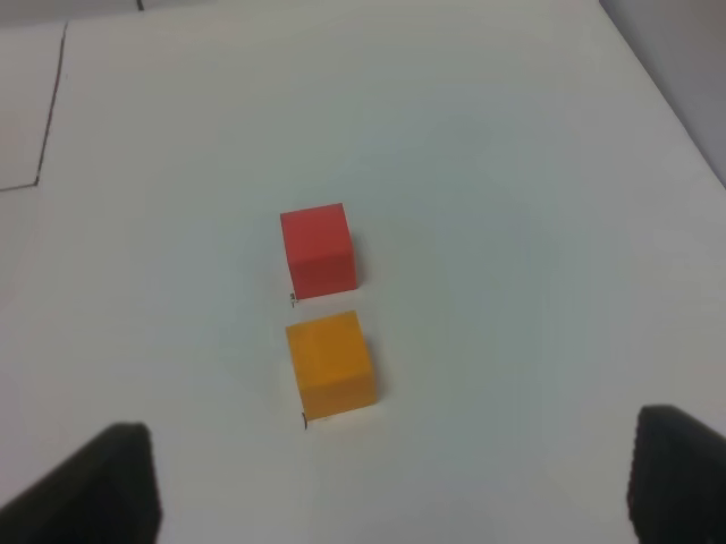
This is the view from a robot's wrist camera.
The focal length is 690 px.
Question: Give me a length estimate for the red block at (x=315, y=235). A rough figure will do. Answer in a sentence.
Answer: I'd put the red block at (x=315, y=235) at 6 centimetres.

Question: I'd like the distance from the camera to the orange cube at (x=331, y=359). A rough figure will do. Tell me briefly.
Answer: Roughly 37 centimetres from the viewpoint.

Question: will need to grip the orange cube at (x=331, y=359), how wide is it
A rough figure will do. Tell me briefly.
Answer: The orange cube at (x=331, y=359): about 4 centimetres.

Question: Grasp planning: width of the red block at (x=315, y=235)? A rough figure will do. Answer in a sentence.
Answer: I'd put it at 4 centimetres.

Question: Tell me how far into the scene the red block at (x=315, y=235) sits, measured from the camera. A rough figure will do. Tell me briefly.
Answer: Roughly 42 centimetres from the viewpoint.

